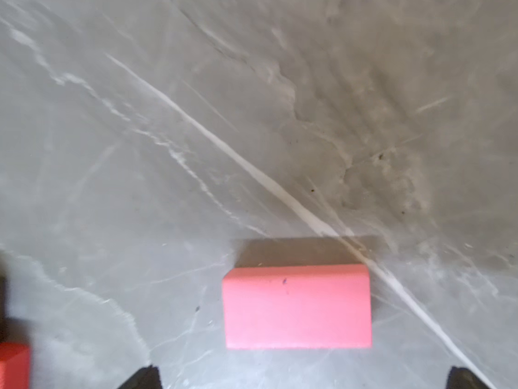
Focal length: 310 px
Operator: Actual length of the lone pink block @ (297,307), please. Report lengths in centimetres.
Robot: 6 cm
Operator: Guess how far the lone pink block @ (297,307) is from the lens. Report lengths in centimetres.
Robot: 12 cm
